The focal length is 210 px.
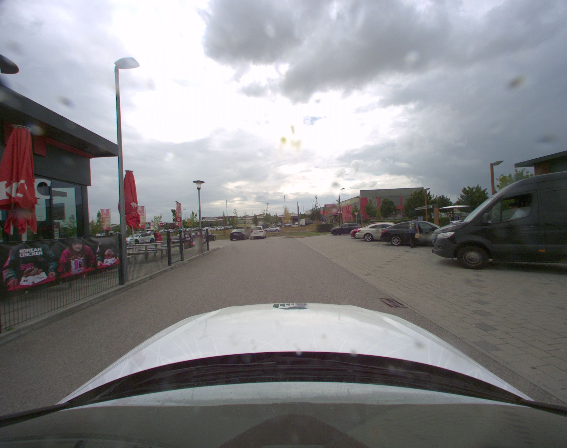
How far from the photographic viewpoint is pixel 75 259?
4.09 meters

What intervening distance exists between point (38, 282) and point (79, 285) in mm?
2428

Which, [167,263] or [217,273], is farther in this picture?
[167,263]

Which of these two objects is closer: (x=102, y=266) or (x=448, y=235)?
(x=102, y=266)

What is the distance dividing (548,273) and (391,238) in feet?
24.6

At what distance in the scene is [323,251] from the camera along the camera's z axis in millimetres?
11811

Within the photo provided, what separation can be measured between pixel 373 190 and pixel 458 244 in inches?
2873

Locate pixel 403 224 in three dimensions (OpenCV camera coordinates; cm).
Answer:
(689, 11, 1263)

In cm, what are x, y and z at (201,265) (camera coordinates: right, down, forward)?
(-338, 166, 834)

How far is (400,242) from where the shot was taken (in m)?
12.5

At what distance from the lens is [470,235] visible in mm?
6321

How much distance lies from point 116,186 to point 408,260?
9518 mm

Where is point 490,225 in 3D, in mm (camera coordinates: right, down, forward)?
(5755, 79, 6008)

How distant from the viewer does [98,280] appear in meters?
5.93

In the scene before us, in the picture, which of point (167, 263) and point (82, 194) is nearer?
point (167, 263)

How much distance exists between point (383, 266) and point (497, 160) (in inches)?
710

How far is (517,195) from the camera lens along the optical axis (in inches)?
268

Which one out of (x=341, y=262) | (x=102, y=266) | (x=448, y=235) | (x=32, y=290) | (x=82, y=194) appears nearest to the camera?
(x=32, y=290)

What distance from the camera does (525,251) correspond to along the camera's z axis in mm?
5636

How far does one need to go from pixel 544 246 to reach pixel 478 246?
1286 millimetres

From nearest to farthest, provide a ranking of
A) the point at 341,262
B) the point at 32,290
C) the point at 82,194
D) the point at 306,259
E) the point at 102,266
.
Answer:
the point at 32,290 < the point at 102,266 < the point at 341,262 < the point at 306,259 < the point at 82,194

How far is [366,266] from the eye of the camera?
7.36 meters

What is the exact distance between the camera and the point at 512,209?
19.0 ft
